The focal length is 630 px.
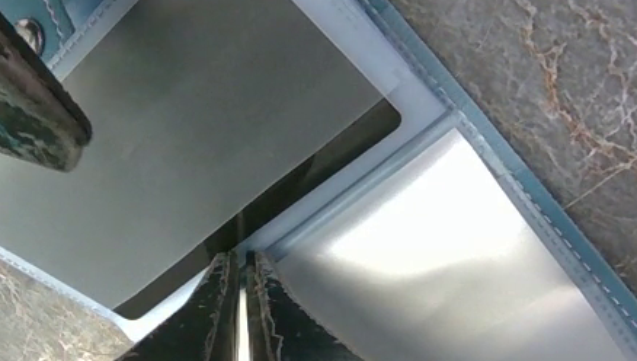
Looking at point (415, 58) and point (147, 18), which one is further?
point (415, 58)

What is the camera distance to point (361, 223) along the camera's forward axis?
14.1 cm

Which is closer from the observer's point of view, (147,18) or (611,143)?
(147,18)

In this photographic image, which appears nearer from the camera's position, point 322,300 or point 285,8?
point 285,8

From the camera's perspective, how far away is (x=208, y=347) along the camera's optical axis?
0.086m

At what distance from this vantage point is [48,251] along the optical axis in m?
0.138

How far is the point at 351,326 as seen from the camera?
15.0 centimetres

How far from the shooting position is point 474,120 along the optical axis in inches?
5.29

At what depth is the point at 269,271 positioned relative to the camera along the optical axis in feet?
0.408

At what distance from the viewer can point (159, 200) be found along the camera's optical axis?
13.3 centimetres

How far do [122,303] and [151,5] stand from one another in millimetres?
77

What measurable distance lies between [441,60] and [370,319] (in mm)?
61

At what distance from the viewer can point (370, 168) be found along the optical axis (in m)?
0.136

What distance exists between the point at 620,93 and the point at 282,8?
0.225ft

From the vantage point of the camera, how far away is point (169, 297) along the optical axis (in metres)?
0.150

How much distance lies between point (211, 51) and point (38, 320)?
0.105 m

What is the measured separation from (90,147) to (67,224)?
0.073 feet

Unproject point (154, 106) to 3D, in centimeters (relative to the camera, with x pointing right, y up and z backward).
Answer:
(-3.2, 1.4, -11.9)

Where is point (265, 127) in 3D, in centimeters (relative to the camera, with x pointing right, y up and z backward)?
(-1.1, 1.1, -12.5)

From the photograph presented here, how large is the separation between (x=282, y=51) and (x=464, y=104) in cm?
4.1

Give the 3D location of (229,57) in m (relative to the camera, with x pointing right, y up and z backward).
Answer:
(-0.017, 0.023, -0.115)
